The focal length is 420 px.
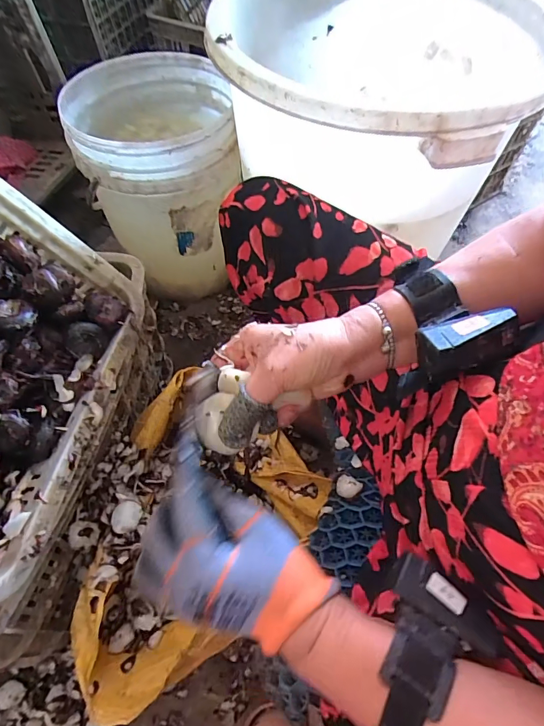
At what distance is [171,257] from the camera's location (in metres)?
0.828

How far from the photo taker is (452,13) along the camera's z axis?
641mm

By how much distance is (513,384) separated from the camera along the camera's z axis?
0.264 m

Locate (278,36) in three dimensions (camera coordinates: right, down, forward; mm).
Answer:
(12, -564, 722)

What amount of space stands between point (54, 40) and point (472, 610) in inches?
58.68

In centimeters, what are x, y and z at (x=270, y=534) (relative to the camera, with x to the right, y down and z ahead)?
(-0.1, 10.9, 26.5)

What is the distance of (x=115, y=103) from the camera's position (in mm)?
799

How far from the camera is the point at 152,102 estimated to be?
83.4cm

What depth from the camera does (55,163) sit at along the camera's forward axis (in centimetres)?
107.8

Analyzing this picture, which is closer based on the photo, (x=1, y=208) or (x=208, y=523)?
(x=208, y=523)

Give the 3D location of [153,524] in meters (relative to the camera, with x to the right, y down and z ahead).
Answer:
(-0.078, 0.106, 0.276)

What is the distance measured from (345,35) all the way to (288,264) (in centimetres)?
55.6

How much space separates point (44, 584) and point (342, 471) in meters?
0.359

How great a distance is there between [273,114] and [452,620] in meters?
0.513

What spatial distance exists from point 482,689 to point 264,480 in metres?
0.351

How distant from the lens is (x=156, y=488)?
547mm

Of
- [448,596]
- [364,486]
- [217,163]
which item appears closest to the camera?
[448,596]

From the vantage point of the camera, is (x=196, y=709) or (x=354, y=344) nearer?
(x=354, y=344)

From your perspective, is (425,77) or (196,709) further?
(425,77)

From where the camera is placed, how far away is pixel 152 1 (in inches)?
48.80

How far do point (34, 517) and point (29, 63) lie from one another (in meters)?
1.164

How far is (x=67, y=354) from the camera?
485mm

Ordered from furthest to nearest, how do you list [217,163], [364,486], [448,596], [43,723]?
[217,163]
[43,723]
[364,486]
[448,596]
